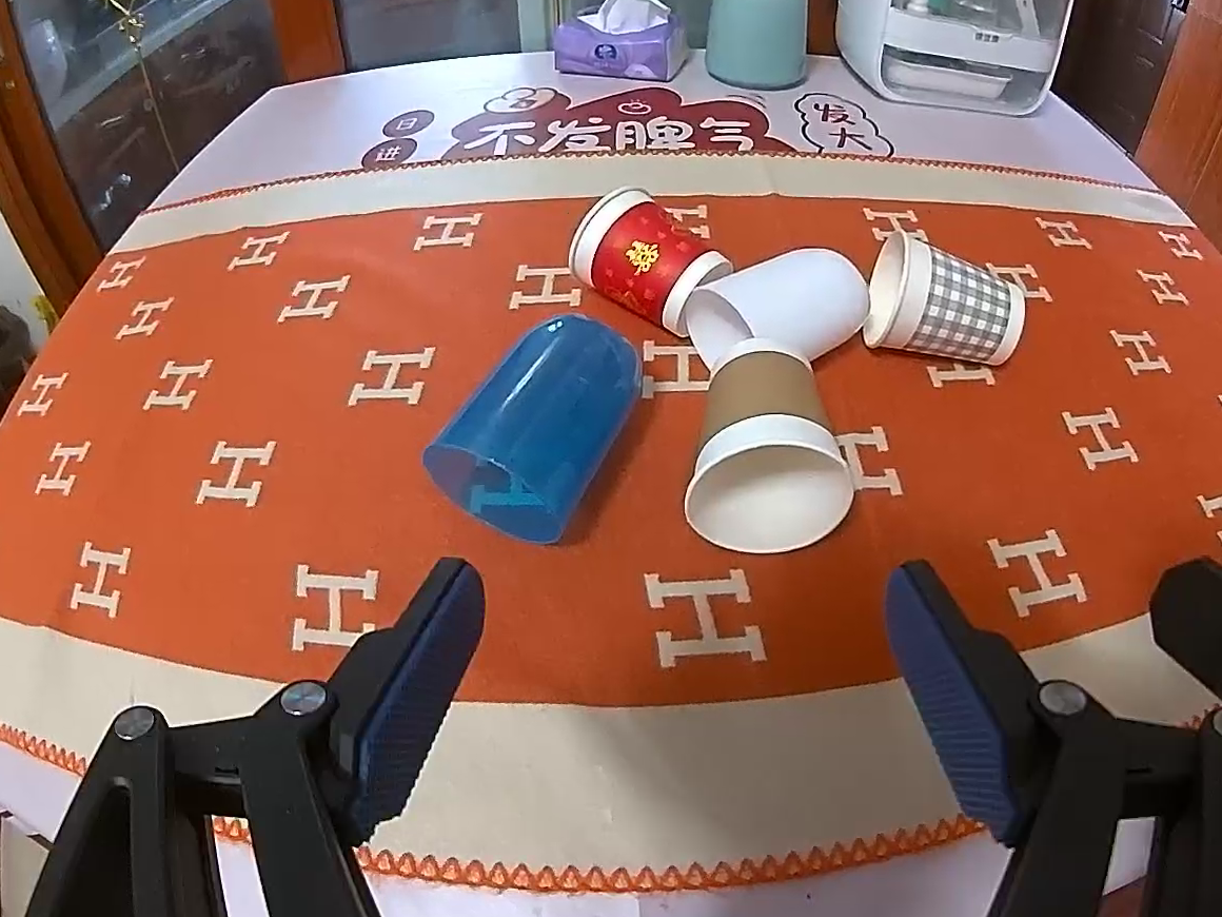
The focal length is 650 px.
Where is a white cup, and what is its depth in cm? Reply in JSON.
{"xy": [806, 297], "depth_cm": 34.9}
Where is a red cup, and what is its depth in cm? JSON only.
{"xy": [630, 250], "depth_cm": 36.4}
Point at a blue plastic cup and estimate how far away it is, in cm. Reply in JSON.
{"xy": [519, 454], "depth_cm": 26.4}
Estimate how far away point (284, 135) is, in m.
0.598
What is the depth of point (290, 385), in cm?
35.5
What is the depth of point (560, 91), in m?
0.647
